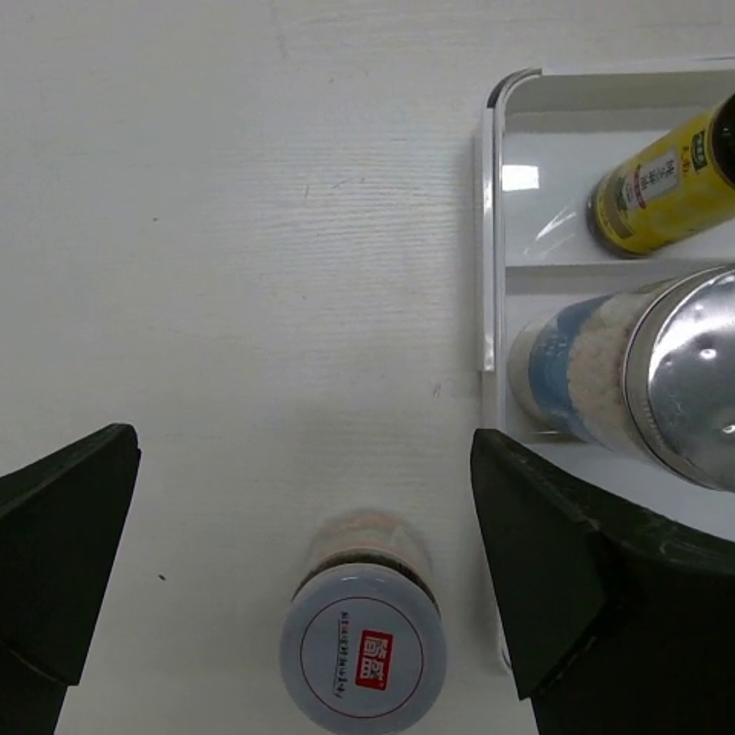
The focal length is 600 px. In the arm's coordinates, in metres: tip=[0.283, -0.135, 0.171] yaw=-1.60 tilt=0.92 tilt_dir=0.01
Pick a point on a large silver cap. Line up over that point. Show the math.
Large silver cap: pixel (726, 351)
Going straight down, the gripper lands at: (332, 416)
Offset right in the picture ≈ 0.102 m
Offset up in the picture ≈ 0.022 m
Picture right, in the arm's axes = (cos(yaw), sin(yaw)) = (cos(-1.60), sin(-1.60)) = (-0.029, -1.000)
Picture up, in the arm's axes = (-sin(yaw), cos(yaw)) = (1.000, -0.029)
Move = offset right × picture right + offset up × picture up = 0.102 × (-0.029, -1.000) + 0.022 × (1.000, -0.029) = (0.019, -0.103) m
Target = tip + move = (0.283, -0.135) + (0.019, -0.103) = (0.302, -0.238) m
Length of the move = √(0.019² + (-0.103)²) = 0.105 m
Already lined up (within 0.02 m)? 0.105 ≥ 0.02, so no
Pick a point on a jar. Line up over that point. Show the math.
Jar: pixel (362, 643)
Going straight down, the gripper lands at: (332, 416)
Offset right in the picture ≈ 0.015 m
Offset up in the picture ≈ -0.078 m
Picture right, in the arm's axes = (cos(yaw), sin(yaw)) = (cos(-1.60), sin(-1.60)) = (-0.029, -1.000)
Picture up, in the arm's axes = (-sin(yaw), cos(yaw)) = (1.000, -0.029)
Move = offset right × picture right + offset up × picture up = 0.015 × (-0.029, -1.000) + (-0.078) × (1.000, -0.029) = (-0.078, -0.013) m
Target = tip + move = (0.283, -0.135) + (-0.078, -0.013) = (0.205, -0.148) m
Length of the move = √((-0.078)² + (-0.013)²) = 0.079 m
Already lined up (within 0.02 m)? 0.079 ≥ 0.02, so no
